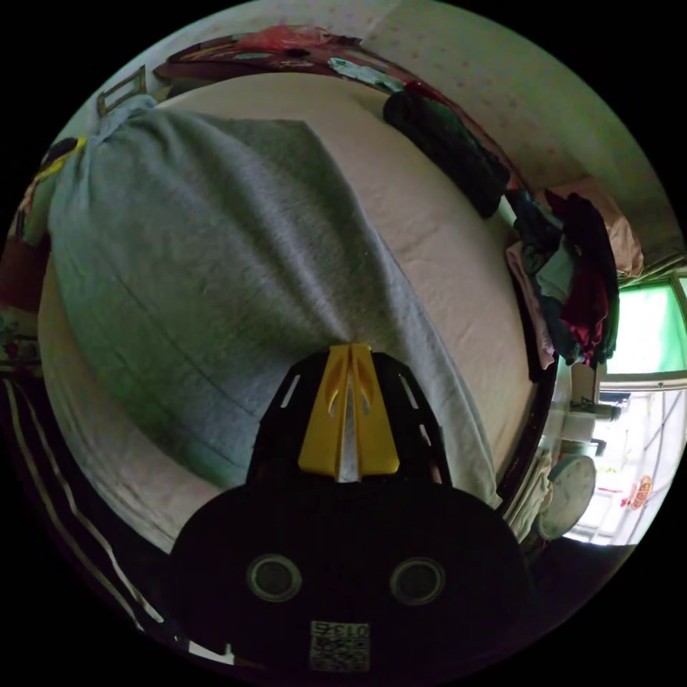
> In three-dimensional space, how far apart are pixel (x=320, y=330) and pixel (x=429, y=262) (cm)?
Looks like 24.4 centimetres.
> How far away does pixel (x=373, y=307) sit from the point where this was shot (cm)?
Approximately 22.9 centimetres.
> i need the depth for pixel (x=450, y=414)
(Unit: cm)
Somewhere near 29.1 centimetres.
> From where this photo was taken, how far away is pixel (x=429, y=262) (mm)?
316 millimetres.
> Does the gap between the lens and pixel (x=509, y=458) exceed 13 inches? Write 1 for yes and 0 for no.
1
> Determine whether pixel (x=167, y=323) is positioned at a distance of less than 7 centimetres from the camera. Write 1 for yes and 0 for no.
0
